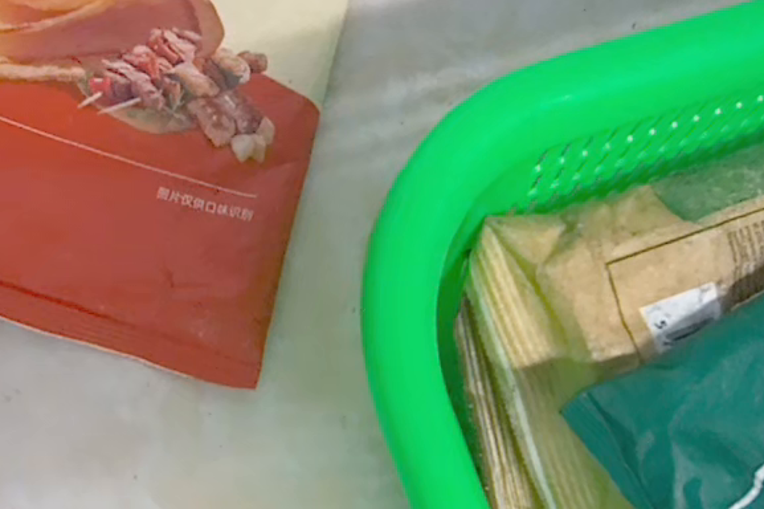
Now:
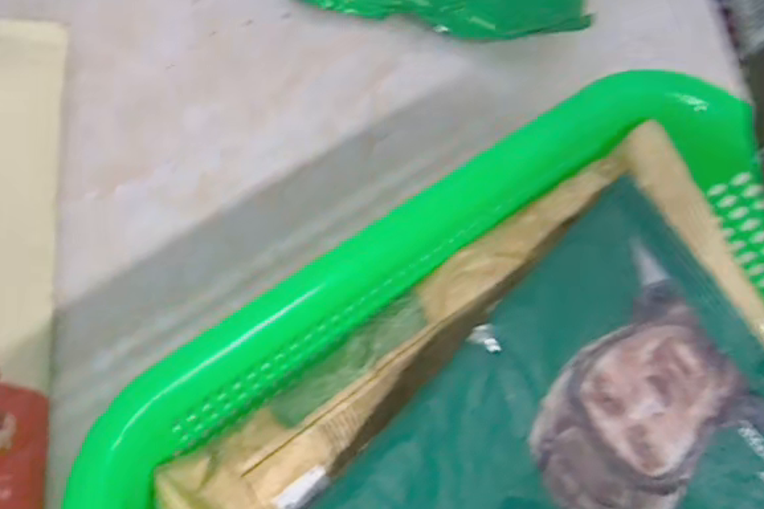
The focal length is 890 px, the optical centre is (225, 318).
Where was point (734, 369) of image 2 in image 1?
out of view
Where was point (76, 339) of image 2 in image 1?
[365, 56]
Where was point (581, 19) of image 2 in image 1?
out of view
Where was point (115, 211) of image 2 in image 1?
out of view
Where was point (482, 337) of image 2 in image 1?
out of view
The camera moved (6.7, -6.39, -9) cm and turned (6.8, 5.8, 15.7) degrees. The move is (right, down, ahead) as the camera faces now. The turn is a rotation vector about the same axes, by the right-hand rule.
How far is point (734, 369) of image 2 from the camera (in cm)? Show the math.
In image 1: out of view, so can't triangulate
Depth by eye ≈ 39.2 cm
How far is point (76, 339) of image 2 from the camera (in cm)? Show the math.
In image 1: (365, 56)
Lens distortion: small, but non-square pixels can throw off triangulation
Depth by eye ≈ 41.6 cm
